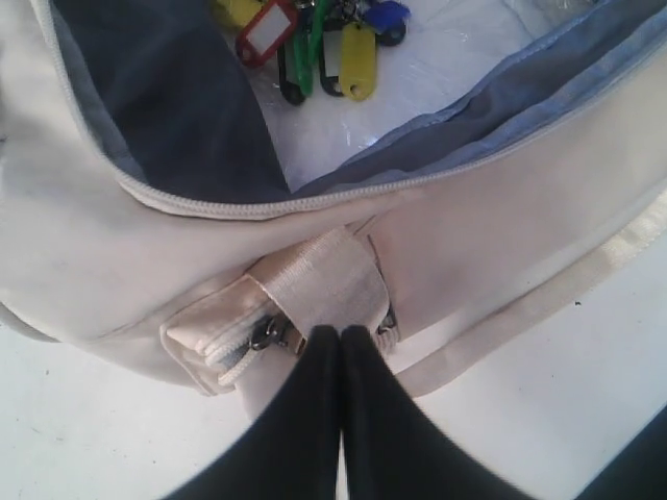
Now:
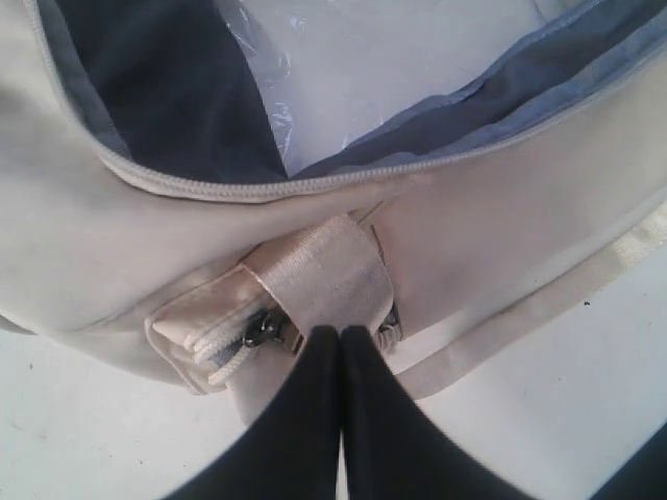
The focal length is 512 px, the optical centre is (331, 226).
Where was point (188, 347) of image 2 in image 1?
[199, 351]
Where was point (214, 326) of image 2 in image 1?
[223, 331]
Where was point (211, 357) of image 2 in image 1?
[220, 360]
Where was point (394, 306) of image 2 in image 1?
[390, 310]
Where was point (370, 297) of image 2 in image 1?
[366, 302]
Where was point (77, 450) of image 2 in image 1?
[93, 451]
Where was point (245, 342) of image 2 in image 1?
[251, 345]
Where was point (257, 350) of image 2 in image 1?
[263, 353]
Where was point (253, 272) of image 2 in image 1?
[258, 281]
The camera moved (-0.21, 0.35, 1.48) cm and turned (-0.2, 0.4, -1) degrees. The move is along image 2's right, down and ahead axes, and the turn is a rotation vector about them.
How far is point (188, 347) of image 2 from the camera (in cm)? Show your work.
In image 1: (199, 351)
Lens distortion: small
Corrected for the turn = (199, 351) rotated by (0.2, -0.4, 1) degrees = (193, 347)
Shift in x = 193 - 188 = 5 px, too small to triangulate
Depth ≈ 16.1 cm
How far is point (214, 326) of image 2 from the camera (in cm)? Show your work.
In image 1: (223, 331)
Lens distortion: small
Corrected for the turn = (223, 331) rotated by (0.2, -0.4, 1) degrees = (218, 327)
Shift in x = 218 - 214 = 4 px, too small to triangulate
Depth ≈ 16.0 cm
